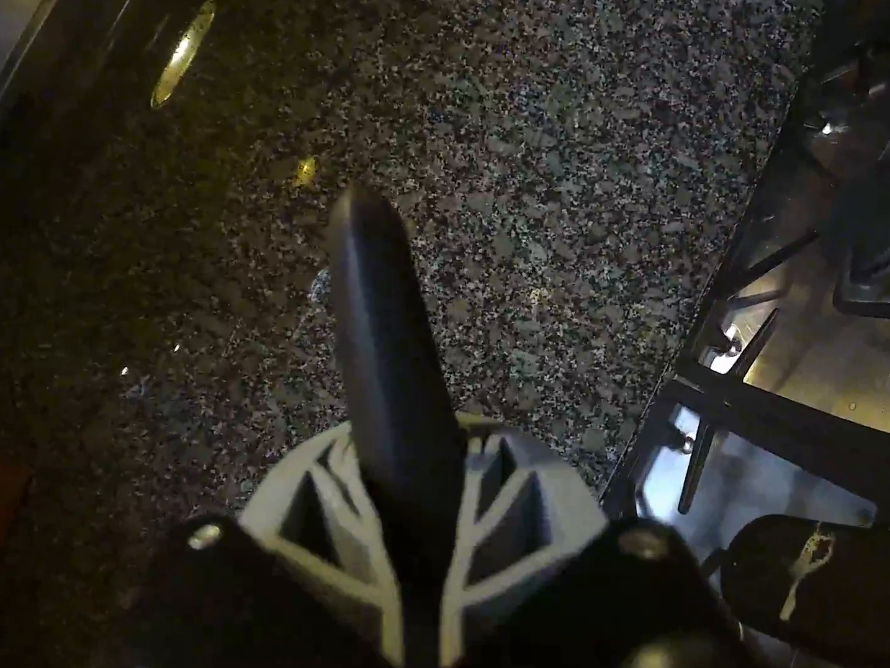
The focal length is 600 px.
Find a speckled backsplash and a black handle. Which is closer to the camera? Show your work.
Speckled backsplash: pixel (494, 69), depth ≈ 53.2 cm
Black handle: pixel (393, 354), depth ≈ 10.8 cm
Comparison: 10.8 < 53.2
Answer: black handle
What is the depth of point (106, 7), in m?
0.487
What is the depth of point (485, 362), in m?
0.525
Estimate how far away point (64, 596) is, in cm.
48.6
